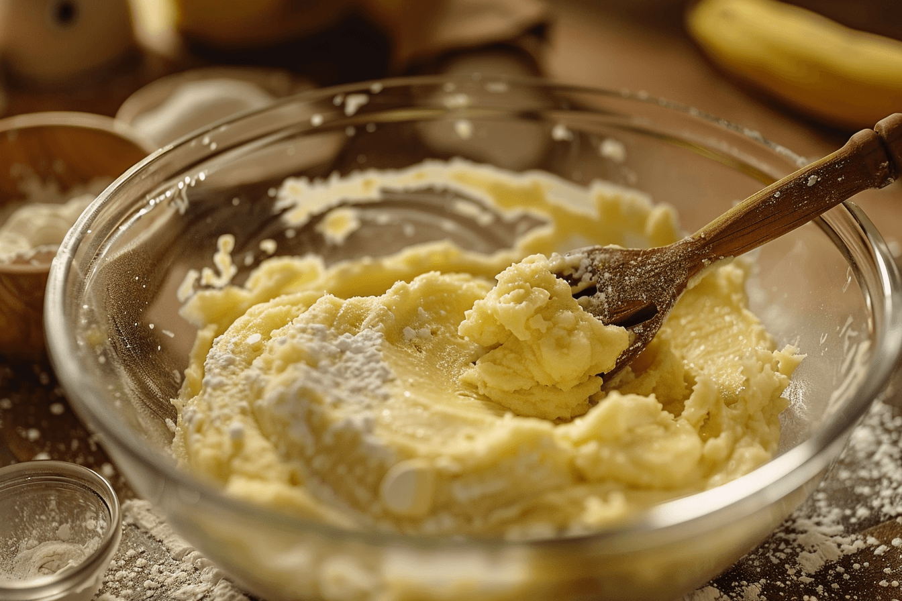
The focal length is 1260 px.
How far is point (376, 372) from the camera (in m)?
0.331
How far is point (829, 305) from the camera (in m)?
0.358
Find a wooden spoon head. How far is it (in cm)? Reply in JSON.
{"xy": [629, 288], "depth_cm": 35.3}
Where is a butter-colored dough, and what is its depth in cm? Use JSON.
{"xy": [475, 377], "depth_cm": 34.4}
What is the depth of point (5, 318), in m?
0.398
